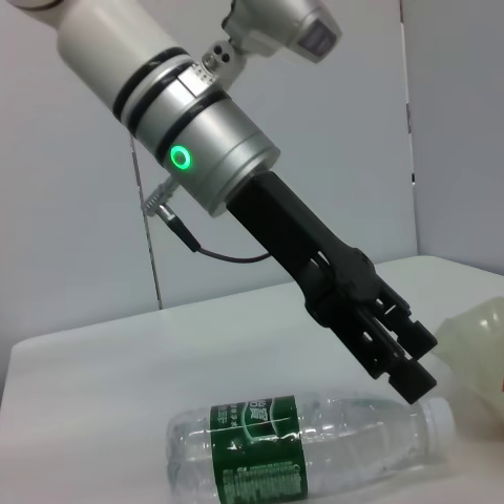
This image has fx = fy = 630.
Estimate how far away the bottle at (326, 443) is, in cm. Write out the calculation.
True size: about 18.7 cm
Edges: (168, 464), (454, 427)
Size in the image = sqrt((454 - 168)^2 + (464 - 427)^2) = 288 px
Distance from the camera = focal length * true size / size in the image = 630 * 18.7 / 288 = 40.9 cm
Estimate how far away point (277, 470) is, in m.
0.38
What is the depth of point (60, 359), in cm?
70.7
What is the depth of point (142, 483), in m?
0.44
